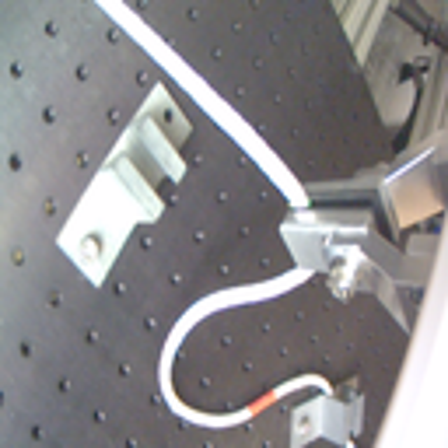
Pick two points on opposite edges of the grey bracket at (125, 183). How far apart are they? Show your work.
True size ~ 3.2 cm
Edge pixels: (103, 169), (162, 206)
Size in the image = sqrt((162 - 103)**2 + (206 - 169)**2) = 70 px
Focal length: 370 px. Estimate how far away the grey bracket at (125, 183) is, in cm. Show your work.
Depth = focal length * true size / size in the image = 370 * 3.2 / 70 = 16.9 cm
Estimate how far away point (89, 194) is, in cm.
18.1
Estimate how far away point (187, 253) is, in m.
0.22
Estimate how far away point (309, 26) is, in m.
0.28
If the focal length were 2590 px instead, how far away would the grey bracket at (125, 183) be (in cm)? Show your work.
Depth = focal length * true size / size in the image = 2590 * 3.2 / 70 = 118.4 cm
